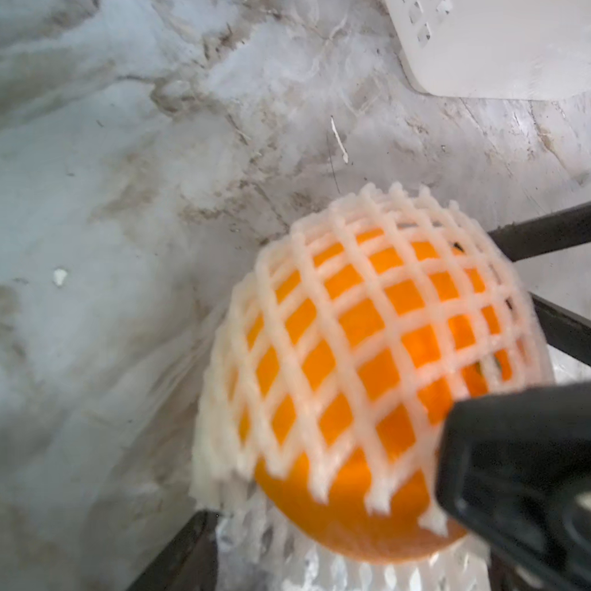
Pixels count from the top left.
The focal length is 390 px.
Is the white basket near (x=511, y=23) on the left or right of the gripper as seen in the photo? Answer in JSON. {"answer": "right"}
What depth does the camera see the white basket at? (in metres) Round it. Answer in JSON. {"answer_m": 0.15}
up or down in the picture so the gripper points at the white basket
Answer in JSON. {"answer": "up"}
